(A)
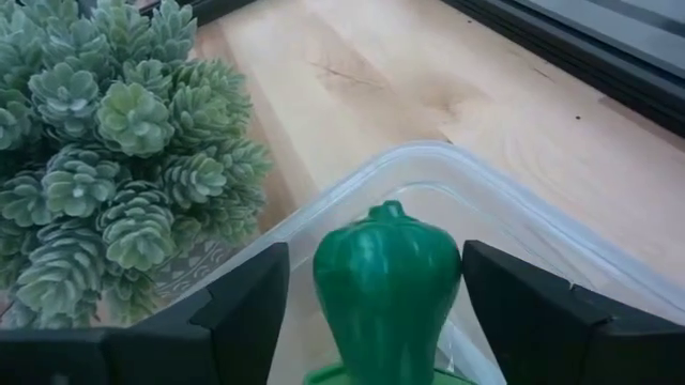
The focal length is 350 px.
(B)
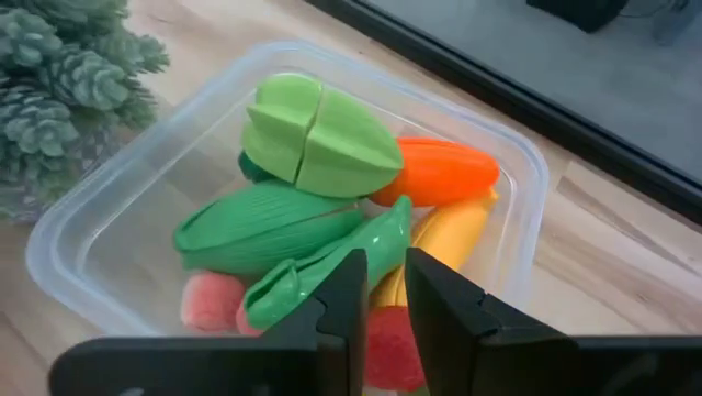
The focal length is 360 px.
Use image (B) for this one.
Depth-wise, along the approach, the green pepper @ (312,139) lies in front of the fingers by 2.3 inches.
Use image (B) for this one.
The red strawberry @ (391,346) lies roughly 1.9 inches from the fingertips.
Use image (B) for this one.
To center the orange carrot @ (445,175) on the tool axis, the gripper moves 1.4 inches right and 0.2 inches up.
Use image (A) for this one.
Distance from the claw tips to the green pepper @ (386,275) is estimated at 0.7 inches.
